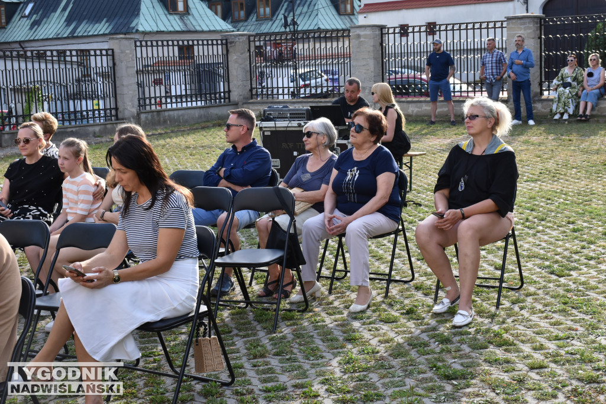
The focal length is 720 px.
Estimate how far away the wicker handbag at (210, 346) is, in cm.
438.3
